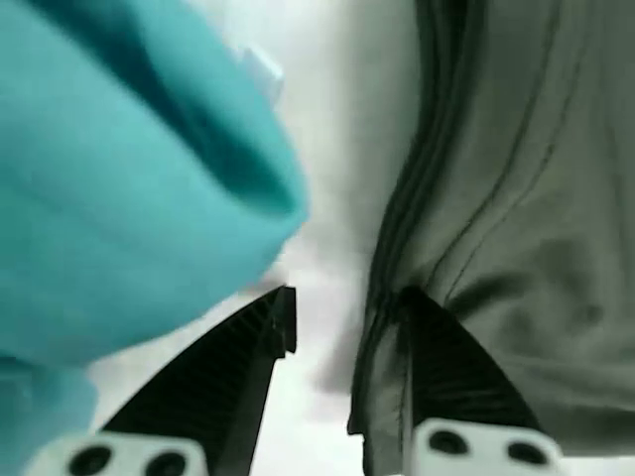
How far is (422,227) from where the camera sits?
0.11m

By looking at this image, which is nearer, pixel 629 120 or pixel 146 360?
pixel 629 120

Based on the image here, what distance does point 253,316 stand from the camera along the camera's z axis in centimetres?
11.2

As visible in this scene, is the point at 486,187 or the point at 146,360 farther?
the point at 146,360

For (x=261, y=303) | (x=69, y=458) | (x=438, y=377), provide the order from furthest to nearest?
1. (x=261, y=303)
2. (x=438, y=377)
3. (x=69, y=458)

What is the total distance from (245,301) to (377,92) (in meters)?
0.07

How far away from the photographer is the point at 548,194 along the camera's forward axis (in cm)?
11.4

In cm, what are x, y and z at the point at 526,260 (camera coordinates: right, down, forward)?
(5.7, 0.6, 12.3)

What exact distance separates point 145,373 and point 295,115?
98 millimetres

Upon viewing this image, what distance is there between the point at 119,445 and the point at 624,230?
0.411ft

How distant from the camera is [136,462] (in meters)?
0.07

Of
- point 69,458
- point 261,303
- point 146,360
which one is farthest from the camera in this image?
point 146,360

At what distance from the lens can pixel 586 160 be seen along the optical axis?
0.358 feet

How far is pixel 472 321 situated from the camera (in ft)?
0.42

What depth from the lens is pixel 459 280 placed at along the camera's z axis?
124 mm

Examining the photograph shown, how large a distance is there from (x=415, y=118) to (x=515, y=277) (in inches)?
2.18

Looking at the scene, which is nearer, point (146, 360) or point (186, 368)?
point (186, 368)

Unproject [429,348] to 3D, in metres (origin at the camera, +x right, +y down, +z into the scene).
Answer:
(0.025, 0.025, 0.101)

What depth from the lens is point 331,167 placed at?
4.19 inches

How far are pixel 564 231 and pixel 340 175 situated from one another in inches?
2.42

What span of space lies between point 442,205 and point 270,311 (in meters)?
0.05

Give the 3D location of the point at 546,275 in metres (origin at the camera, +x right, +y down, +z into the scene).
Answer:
(0.063, 0.010, 0.124)

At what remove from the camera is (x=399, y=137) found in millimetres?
103
